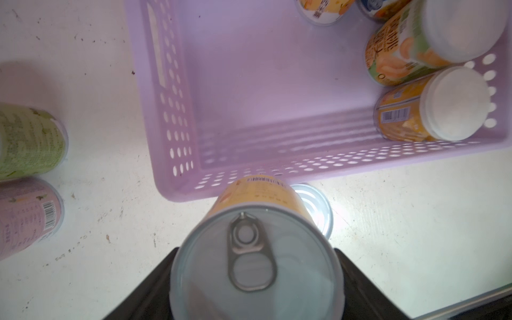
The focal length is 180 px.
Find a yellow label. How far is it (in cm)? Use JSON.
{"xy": [397, 112], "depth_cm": 21.0}
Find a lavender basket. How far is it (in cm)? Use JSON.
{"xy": [258, 91], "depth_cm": 22.6}
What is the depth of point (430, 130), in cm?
18.2
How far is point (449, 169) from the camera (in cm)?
25.8
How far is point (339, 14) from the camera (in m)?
0.21
